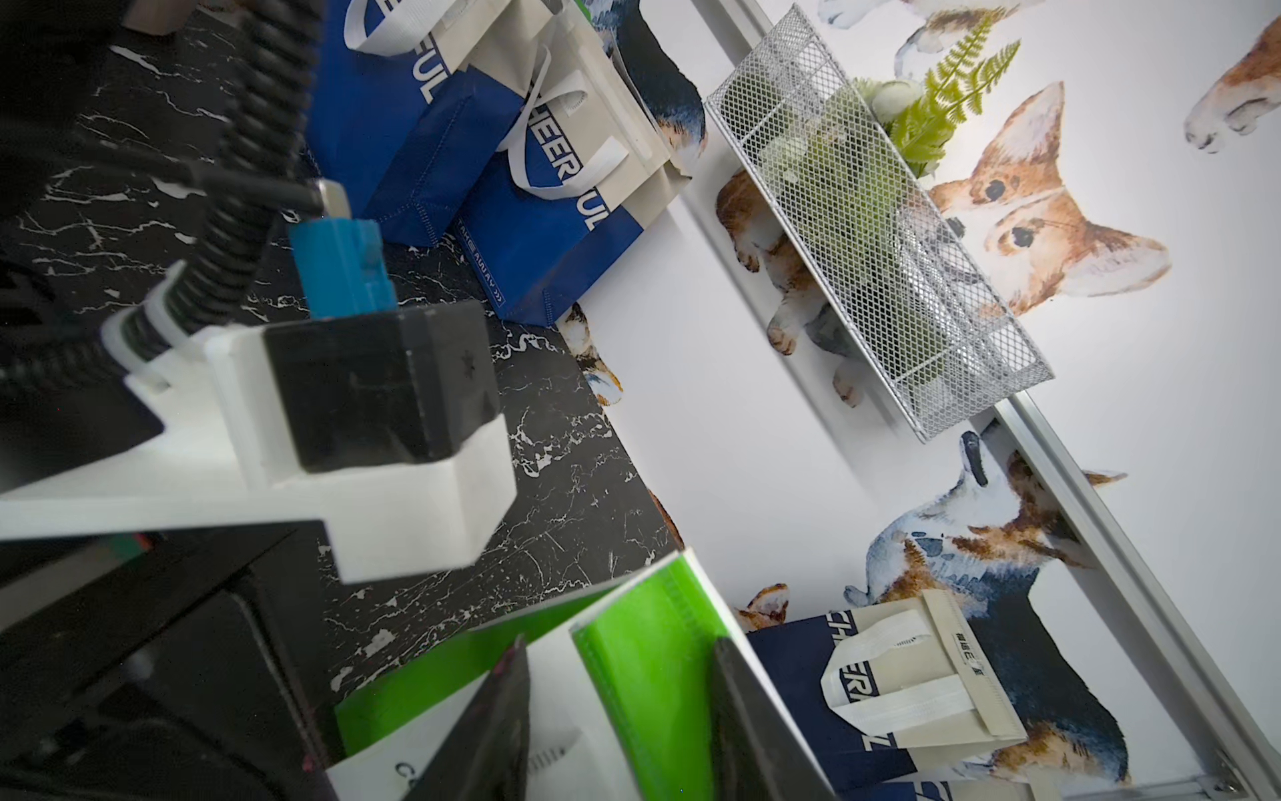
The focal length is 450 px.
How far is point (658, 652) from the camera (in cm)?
9.0
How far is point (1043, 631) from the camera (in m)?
0.499
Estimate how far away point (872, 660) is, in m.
0.417
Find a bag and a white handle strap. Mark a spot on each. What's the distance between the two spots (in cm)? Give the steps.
Bag: at (580, 181), depth: about 49.1 cm
White handle strap: at (611, 154), depth: about 48.3 cm
Offset in the image plane: about 4.1 cm
Depth offset = 49.1 - 48.3 = 0.8 cm
Total distance = sqrt(offset in the image plane^2 + depth offset^2) = sqrt(4.1^2 + 0.8^2) = 4.2 cm
